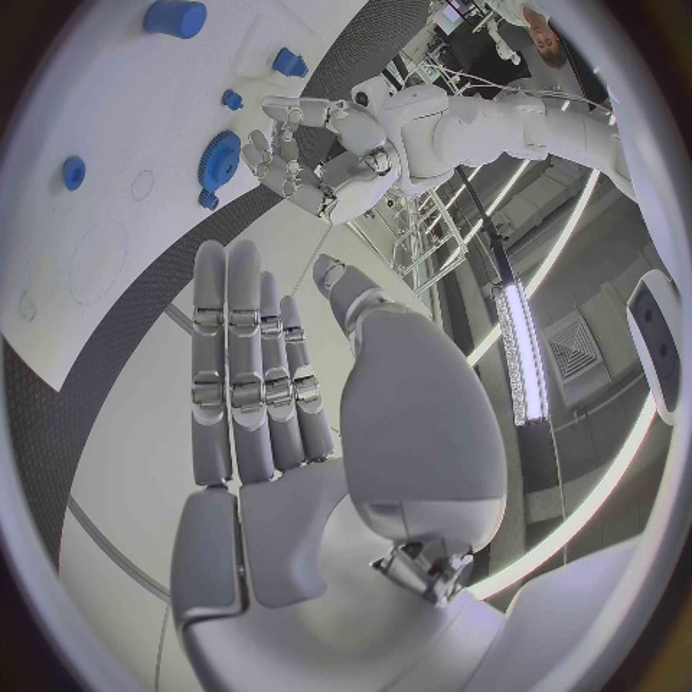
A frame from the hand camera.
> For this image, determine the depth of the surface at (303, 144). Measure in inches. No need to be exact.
Roughly 15in from the viewpoint.
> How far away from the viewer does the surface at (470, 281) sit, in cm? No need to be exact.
Depth: 205cm.
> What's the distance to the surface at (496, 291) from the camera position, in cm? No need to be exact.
Looks like 50cm.
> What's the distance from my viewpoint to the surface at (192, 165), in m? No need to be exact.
0.13m from the camera.
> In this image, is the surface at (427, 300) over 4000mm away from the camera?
No
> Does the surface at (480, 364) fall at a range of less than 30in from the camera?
No
